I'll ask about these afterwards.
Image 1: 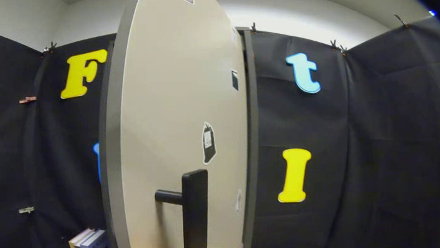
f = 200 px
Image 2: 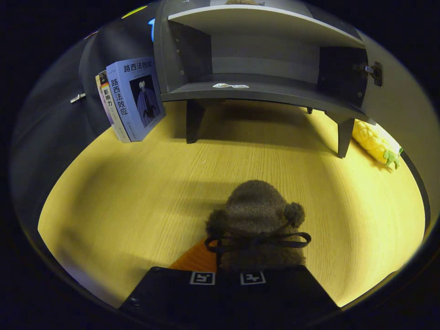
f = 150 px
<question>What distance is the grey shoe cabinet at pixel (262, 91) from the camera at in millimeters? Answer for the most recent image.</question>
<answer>194</answer>
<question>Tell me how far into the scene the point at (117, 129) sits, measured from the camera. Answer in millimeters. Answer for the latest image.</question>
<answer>348</answer>
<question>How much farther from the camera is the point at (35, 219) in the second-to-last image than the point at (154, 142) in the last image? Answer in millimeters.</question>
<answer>320</answer>
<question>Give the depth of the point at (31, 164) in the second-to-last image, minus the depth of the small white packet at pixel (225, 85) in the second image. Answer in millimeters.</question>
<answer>528</answer>
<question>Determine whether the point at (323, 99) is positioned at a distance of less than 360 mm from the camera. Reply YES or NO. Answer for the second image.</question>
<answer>YES.</answer>
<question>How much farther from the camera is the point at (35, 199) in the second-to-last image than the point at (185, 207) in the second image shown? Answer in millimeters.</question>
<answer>524</answer>
